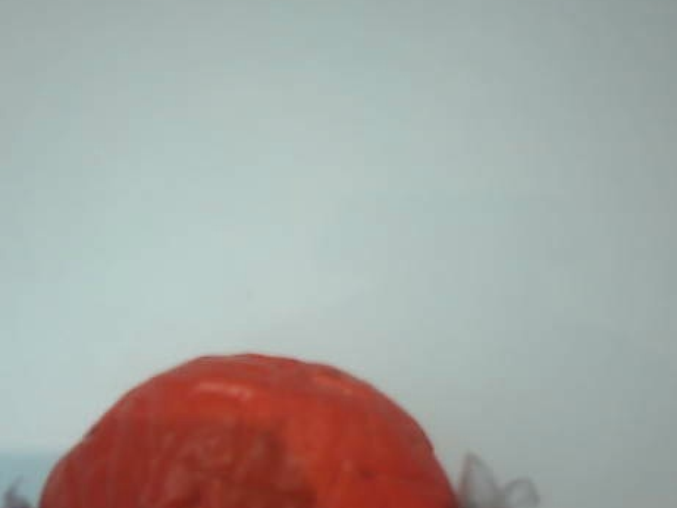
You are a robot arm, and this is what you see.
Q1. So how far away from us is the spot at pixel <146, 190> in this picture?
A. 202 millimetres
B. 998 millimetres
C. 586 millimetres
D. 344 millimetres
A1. A. 202 millimetres

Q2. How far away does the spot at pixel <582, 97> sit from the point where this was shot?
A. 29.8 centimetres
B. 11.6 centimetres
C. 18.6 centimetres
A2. A. 29.8 centimetres

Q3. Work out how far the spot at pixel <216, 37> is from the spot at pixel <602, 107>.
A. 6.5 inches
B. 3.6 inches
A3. A. 6.5 inches

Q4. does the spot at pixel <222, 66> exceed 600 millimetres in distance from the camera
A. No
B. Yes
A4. A. No

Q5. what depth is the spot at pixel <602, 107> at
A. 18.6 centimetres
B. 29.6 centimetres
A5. B. 29.6 centimetres

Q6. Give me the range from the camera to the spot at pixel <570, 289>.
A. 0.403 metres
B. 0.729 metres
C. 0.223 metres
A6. C. 0.223 metres

